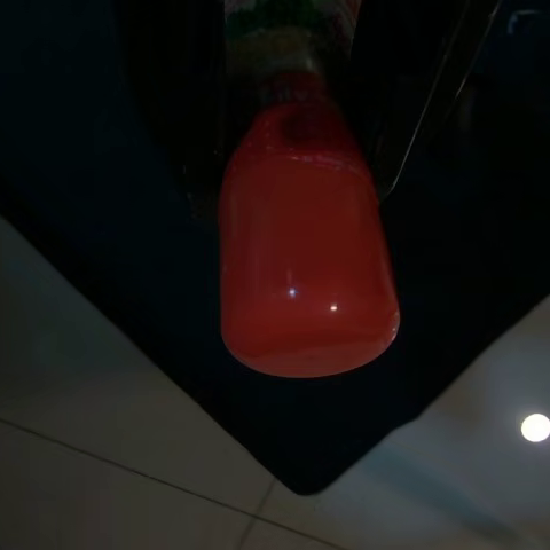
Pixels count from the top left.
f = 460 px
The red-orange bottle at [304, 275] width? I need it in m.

approx. 0.024 m

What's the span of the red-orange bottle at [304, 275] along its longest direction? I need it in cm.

approx. 5.2 cm

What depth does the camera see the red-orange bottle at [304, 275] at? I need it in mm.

approx. 62 mm

